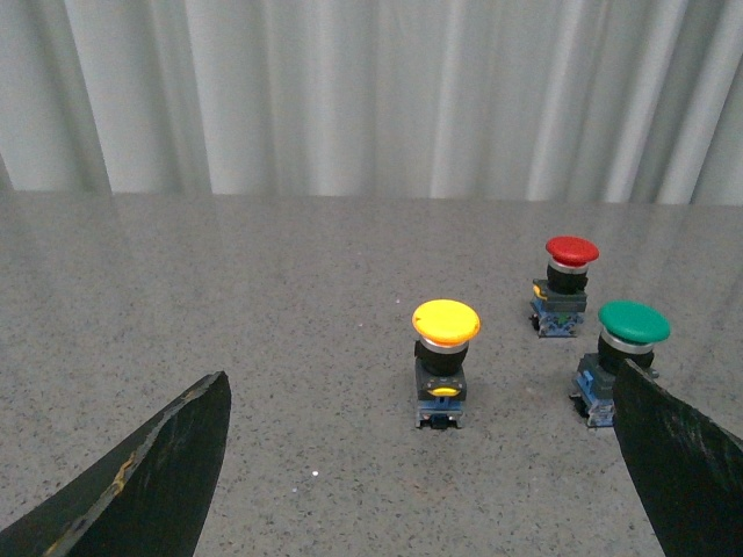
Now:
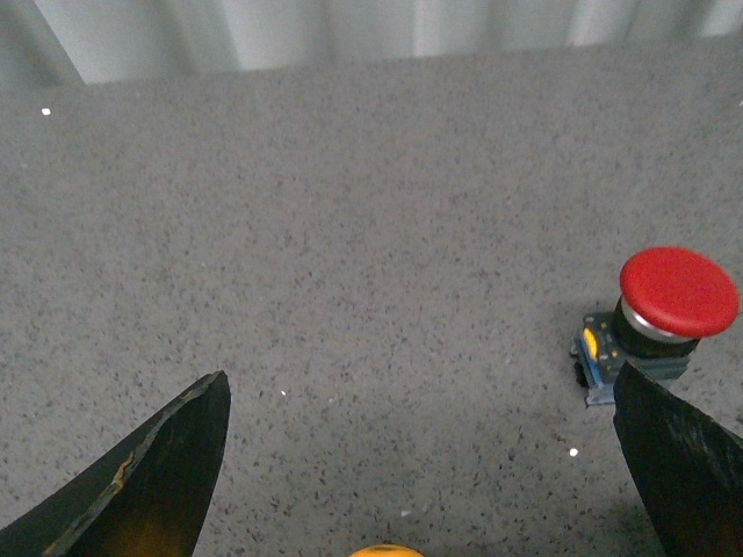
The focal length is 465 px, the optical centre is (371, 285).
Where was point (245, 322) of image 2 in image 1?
[334, 297]
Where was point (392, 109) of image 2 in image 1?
[417, 219]
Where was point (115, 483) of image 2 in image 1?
on the gripper
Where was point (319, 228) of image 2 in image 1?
[376, 263]
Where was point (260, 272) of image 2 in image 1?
[341, 278]
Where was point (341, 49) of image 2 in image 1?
[383, 189]
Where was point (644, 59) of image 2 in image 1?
[572, 210]
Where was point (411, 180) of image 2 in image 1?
[431, 248]
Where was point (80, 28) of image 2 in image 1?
[223, 159]
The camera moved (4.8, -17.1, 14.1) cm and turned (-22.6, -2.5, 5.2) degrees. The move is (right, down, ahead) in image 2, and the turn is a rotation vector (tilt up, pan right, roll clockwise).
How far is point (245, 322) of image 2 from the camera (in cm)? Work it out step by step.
Same point in image 1: (334, 297)
Lens distortion: small
Corrected for the turn = (334, 297) rotated by (22.6, 2.5, -5.2) degrees = (345, 109)
Disparity in y = 109 - 322 = -213 px
Pixels from centre = 109 - 285 = -176 px
Depth = (focal length * move down - pixels from centre * move ahead) / disparity = (465 * (-17.1) - (-176) * 14.1) / (-213) = (-7951.5 - (-2481.6)) / (-213) = -5469.9 / (-213) = 25.7 cm
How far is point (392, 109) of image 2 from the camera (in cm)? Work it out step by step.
Same point in image 1: (417, 219)
Lens distortion: small
Corrected for the turn = (417, 219) rotated by (22.6, 2.5, -5.2) degrees = (430, 2)
Disparity in y = 2 - 109 = -107 px
Pixels from centre = 2 - 285 = -283 px
Depth = (focal length * move down - pixels from centre * move ahead) / disparity = (465 * (-17.1) - (-283) * 14.1) / (-107) = (-7951.5 - (-3990.3)) / (-107) = -3961.2 / (-107) = 37.0 cm
